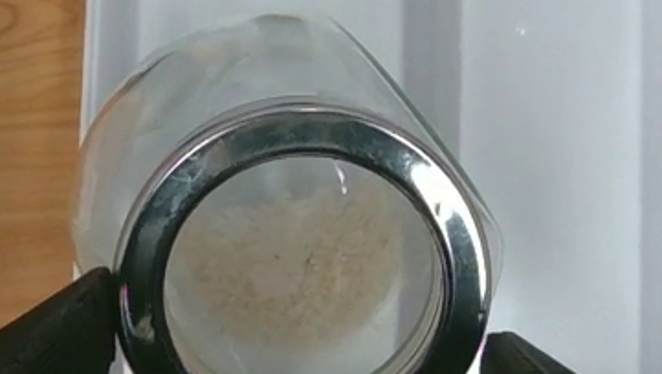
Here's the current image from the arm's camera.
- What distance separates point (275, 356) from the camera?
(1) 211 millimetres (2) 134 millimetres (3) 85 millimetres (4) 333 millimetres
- 2
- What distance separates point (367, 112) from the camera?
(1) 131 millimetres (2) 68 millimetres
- 1
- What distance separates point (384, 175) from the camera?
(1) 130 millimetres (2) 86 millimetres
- 1
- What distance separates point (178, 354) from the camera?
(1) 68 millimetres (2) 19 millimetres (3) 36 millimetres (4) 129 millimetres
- 4
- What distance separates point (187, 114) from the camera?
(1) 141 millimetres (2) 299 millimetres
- 1
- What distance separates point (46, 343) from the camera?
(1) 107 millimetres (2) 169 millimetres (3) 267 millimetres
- 1
